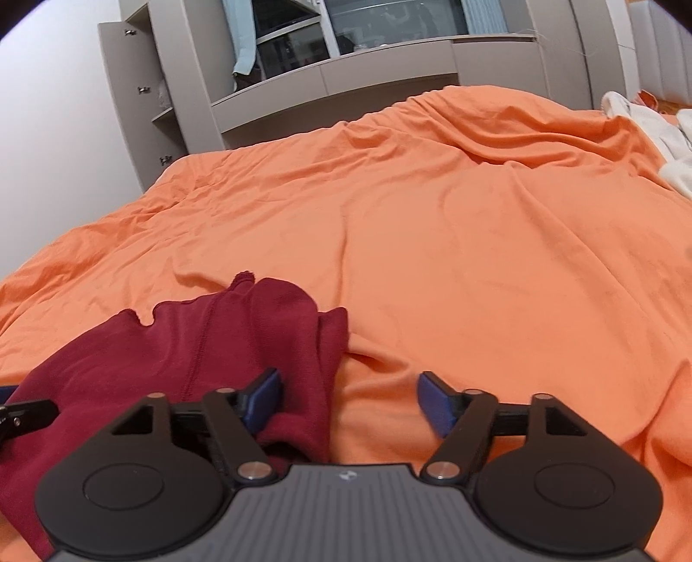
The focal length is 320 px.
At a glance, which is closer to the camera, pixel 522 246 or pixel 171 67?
pixel 522 246

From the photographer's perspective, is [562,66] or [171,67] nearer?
[562,66]

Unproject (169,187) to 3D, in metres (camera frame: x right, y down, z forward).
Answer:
(-0.660, -0.414, 0.993)

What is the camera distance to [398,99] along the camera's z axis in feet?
4.771

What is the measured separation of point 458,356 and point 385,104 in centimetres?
171.0

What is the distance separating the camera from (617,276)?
18.1cm

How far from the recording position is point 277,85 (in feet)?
4.613

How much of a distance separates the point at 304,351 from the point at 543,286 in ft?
0.631

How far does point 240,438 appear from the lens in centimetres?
6.8

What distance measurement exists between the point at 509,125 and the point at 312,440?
677 mm

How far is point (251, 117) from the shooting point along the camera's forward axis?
153.9 cm

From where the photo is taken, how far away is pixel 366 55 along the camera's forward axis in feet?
4.080

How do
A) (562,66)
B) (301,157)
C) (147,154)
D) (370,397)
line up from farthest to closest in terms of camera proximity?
1. (147,154)
2. (562,66)
3. (301,157)
4. (370,397)

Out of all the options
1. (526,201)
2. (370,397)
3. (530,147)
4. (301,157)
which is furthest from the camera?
(301,157)

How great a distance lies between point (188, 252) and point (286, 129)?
5.029 feet

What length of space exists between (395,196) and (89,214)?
175.9cm

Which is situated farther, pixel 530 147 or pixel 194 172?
pixel 194 172

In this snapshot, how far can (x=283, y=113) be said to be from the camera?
5.280ft

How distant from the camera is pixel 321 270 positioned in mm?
314

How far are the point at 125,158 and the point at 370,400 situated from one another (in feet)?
7.031

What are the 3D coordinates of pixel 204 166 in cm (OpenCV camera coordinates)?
(-56.4, -52.2, 108.3)

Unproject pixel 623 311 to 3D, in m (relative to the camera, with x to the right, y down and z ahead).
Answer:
(0.186, 0.008, 0.158)

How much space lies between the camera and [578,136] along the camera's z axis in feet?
1.473
